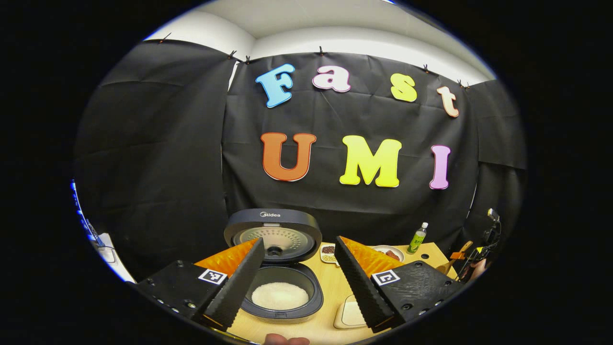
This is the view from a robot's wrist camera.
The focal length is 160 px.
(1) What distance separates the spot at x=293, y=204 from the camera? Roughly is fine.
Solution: 857 mm
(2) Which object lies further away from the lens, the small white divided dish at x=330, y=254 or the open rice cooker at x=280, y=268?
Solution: the small white divided dish
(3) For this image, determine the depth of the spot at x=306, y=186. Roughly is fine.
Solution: 839 mm
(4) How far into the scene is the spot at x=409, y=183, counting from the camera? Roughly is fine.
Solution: 712 mm
